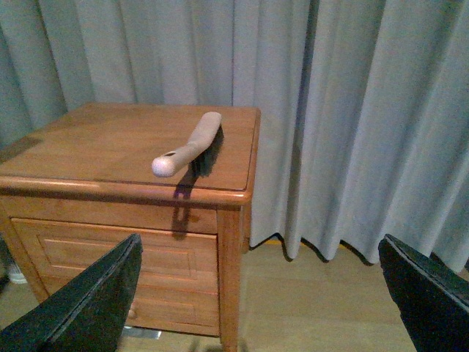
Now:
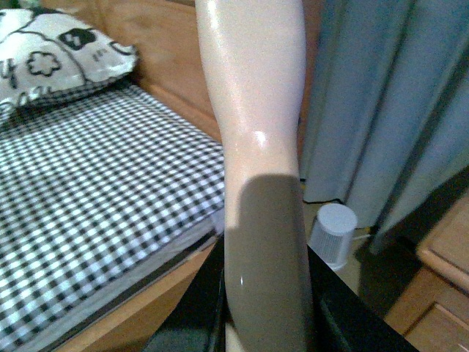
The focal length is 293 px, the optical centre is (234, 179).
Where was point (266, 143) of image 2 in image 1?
moved
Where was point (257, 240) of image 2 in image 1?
moved
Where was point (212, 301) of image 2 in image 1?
on the gripper
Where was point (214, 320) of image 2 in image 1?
on the gripper
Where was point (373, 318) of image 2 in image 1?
on the gripper
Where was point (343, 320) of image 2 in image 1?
on the gripper
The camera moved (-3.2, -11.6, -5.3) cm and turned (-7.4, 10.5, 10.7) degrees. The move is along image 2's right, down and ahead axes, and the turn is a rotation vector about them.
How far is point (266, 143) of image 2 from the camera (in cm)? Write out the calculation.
In image 1: it moved, so can't triangulate
Depth ≈ 8.3 cm
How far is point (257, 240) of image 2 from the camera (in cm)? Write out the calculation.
In image 1: it moved, so can't triangulate
Depth ≈ 7.4 cm
